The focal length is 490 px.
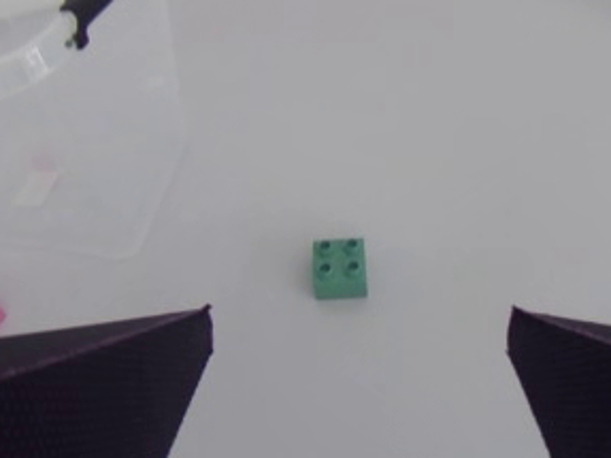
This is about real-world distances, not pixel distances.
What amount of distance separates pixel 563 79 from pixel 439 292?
0.885ft

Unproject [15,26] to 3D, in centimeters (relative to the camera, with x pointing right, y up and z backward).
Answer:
(-26.9, 17.5, -35.5)

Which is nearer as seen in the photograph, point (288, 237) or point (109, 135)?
point (109, 135)

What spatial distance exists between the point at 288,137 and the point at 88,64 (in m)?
0.19

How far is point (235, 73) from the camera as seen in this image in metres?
0.46

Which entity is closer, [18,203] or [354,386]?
[354,386]

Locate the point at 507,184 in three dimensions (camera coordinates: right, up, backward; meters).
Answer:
(0.146, 0.032, -0.329)

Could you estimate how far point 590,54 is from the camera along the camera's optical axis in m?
0.42

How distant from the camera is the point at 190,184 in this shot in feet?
1.22

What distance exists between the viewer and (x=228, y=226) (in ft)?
1.11

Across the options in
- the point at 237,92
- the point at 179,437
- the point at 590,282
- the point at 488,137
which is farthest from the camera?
the point at 237,92

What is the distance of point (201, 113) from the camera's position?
42.8cm

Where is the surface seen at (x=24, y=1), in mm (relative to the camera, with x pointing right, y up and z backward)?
(-252, 190, -337)

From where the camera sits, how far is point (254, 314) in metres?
0.29

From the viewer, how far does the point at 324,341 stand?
27.5 centimetres

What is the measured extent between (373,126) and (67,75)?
244mm

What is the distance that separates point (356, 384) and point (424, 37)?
0.37 m

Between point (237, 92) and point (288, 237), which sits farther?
point (237, 92)

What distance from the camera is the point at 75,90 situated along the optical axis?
9.21 inches

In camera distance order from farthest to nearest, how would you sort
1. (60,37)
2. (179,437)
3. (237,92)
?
(237,92), (179,437), (60,37)

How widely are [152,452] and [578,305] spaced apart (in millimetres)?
266

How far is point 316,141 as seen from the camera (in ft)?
1.26
